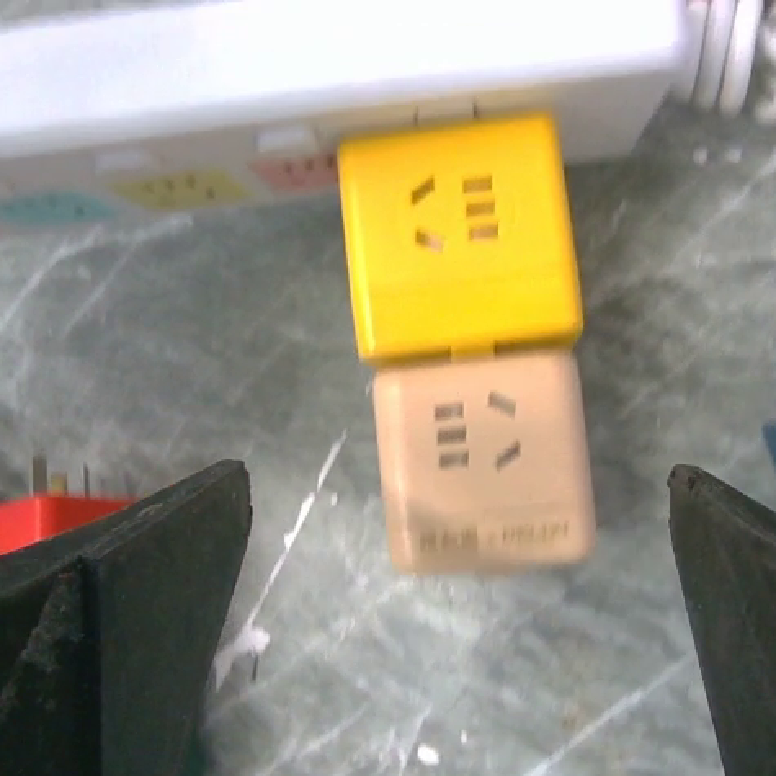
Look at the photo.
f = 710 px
Query: Scanning the photo from its right edge to its left, does the centre come before or after the white power strip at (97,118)?
1: before
2: after
Result: 1
Query: If the camera image were accidentally flipped horizontally twice, which side of the gripper would the white power strip be on, right or left?
1: left
2: right
Result: 1
